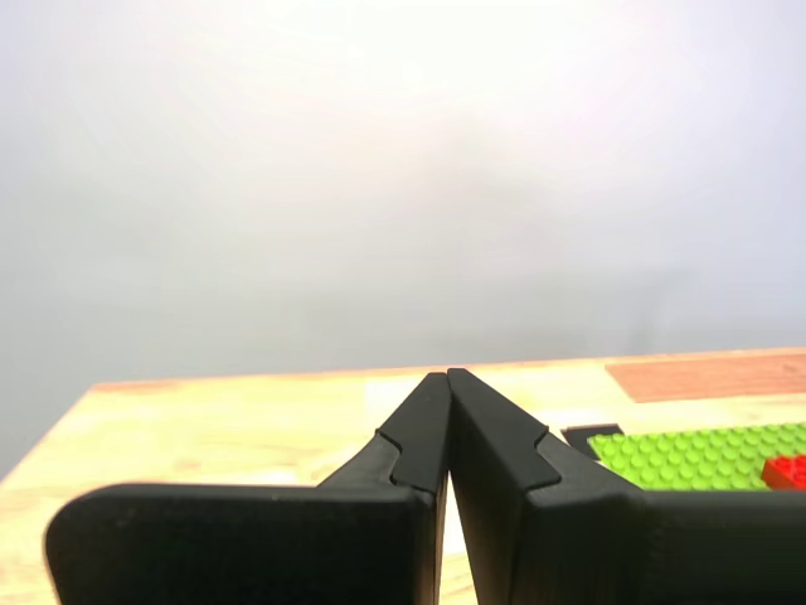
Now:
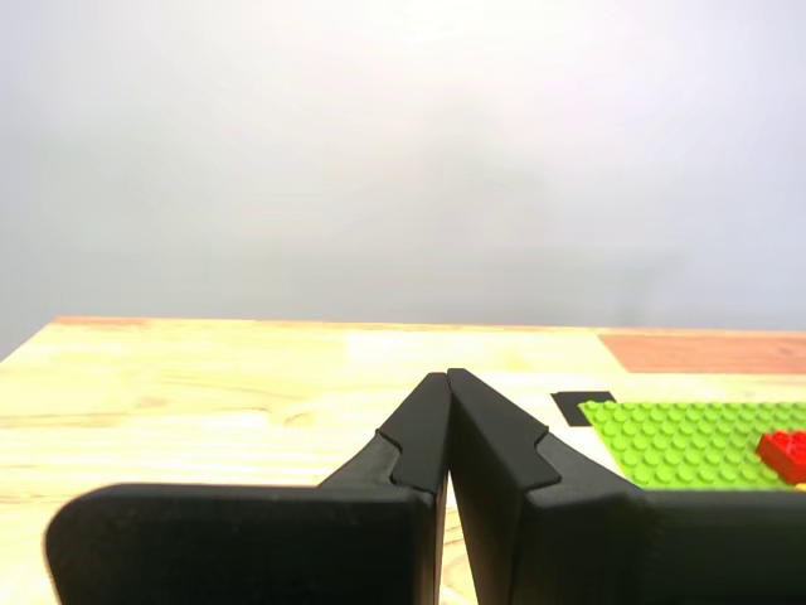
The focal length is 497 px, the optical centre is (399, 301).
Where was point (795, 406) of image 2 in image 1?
[799, 427]
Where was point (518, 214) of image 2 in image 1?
[522, 243]
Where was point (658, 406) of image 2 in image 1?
[664, 436]
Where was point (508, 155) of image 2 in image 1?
[507, 188]
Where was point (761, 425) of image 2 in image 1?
[766, 449]
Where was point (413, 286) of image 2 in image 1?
[425, 320]
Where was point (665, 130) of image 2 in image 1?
[659, 152]
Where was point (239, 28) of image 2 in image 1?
[244, 92]
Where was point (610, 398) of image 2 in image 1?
[618, 431]
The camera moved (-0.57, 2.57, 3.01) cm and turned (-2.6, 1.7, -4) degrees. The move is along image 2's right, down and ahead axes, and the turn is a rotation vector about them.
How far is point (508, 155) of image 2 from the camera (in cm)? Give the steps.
In image 1: (507, 188)
Lens distortion: small
Without the rotation = (507, 188) rotated by (2.6, -1.7, 4) degrees = (501, 172)
Disparity in y = 172 - 155 = 17 px
Pixels from centre = 172 - 301 = -129 px
Depth = (focal length * move down - pixels from centre * move ahead) / disparity = (497 * 2.57 - (-129) * 3.01) / 17 = (1277.29 - (-388.29)) / 17 = 1665.58 / 17 = 98.0 cm
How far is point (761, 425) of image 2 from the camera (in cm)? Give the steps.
In image 1: (766, 449)
Lens distortion: small
Without the rotation = (766, 449) rotated by (2.6, -1.7, 4) degrees = (729, 446)
Disparity in x = 729 - 761 = -32 px
Pixels from centre = 729 - 399 = 330 px
Depth = (focal length * move right - pixels from centre * move ahead) / disparity = (497 * (-0.57) - 330 * 3.01) / (-32) = (-283.29 - 993.3) / (-32) = -1276.59 / (-32) = 39.9 cm
